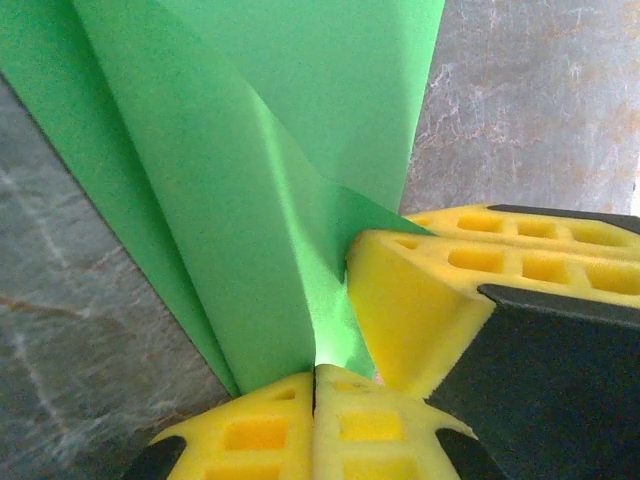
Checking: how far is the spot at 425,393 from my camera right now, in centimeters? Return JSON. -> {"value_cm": 7.8}
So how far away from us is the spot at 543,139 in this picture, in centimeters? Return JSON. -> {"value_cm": 20.7}
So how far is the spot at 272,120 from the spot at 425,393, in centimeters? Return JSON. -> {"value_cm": 6.2}
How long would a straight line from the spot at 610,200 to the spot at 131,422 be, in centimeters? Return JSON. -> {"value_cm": 44.8}
